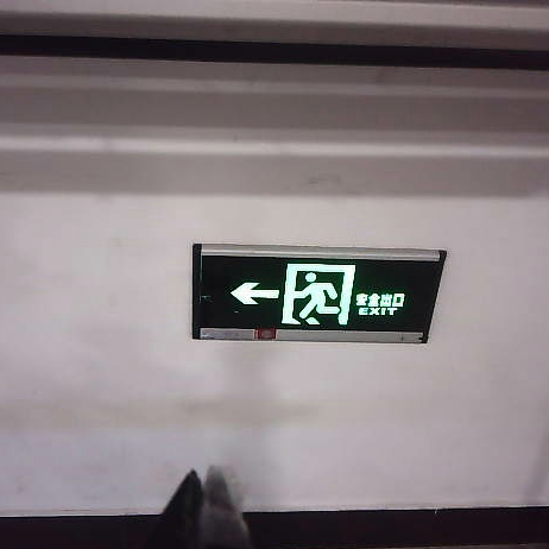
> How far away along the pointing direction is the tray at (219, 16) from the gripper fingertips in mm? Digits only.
335
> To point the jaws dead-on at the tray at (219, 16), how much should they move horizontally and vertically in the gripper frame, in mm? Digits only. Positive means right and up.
[-18, 39]
